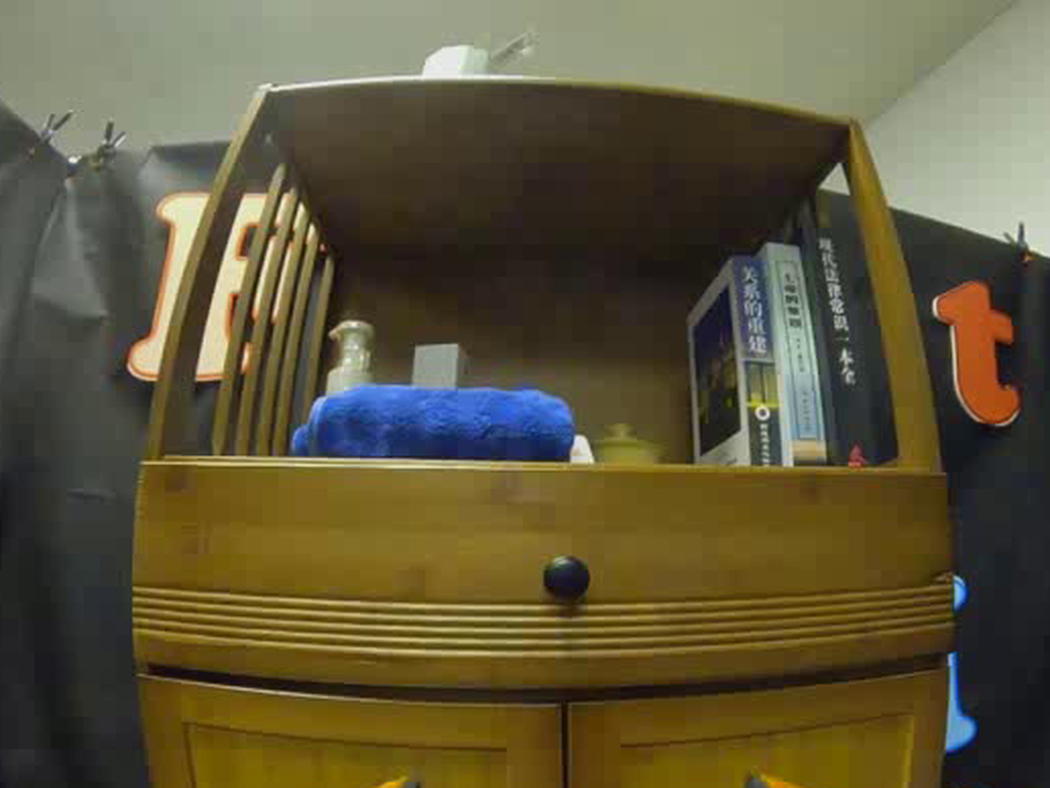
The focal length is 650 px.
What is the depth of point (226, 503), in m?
0.346
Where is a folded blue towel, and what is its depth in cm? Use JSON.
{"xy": [436, 422], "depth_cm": 40.6}
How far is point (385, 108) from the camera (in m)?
0.509
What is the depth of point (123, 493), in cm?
68.3
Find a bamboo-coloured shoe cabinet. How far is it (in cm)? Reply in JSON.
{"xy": [544, 593], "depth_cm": 36.3}
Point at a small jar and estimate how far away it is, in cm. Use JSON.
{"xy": [351, 351], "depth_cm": 62.2}
